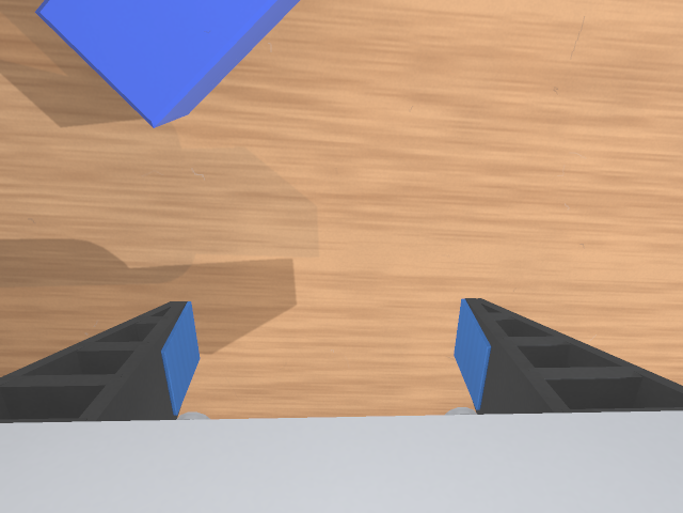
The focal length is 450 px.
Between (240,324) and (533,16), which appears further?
(240,324)

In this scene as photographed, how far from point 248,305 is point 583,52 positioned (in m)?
0.131

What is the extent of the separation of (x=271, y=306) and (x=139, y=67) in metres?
0.087

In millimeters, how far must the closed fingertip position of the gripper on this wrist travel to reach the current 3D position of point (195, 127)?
72

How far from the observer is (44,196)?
14.0 cm

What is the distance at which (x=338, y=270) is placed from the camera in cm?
15.6

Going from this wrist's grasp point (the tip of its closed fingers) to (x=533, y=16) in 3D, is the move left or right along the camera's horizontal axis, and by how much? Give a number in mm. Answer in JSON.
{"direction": "right", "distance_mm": 58}

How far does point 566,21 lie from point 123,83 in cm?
11.9

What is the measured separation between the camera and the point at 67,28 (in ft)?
0.310

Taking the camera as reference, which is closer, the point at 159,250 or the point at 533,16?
the point at 533,16

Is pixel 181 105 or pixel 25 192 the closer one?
pixel 181 105

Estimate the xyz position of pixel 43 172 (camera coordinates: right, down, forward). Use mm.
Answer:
(-90, -25, 138)

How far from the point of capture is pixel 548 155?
0.144 metres

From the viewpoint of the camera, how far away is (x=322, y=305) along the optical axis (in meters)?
0.161

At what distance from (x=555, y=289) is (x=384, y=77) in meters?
0.096

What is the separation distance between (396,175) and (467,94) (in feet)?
0.104

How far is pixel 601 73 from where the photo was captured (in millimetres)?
135

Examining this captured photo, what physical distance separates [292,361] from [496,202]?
0.092m

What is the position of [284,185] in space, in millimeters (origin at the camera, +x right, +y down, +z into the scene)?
(-18, -22, 143)

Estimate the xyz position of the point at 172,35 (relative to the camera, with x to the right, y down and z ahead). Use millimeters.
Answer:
(-36, -47, 96)

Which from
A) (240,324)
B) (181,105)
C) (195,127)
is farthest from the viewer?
(240,324)

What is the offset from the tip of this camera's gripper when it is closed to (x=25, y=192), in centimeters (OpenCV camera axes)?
(-9.4, -3.8, 2.5)

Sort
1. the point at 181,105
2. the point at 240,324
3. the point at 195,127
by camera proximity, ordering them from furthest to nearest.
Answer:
the point at 240,324, the point at 195,127, the point at 181,105

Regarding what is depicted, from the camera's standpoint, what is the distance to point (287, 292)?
0.518 feet

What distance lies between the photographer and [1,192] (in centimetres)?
13.9

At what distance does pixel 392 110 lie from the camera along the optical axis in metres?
0.136
